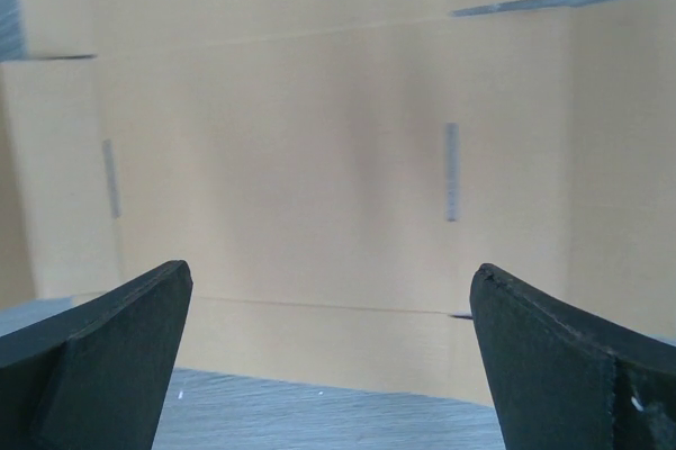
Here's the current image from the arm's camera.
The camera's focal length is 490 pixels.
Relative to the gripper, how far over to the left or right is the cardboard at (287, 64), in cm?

Approximately 2.8cm left.

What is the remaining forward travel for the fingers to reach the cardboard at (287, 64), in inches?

About 7.6in along the axis.

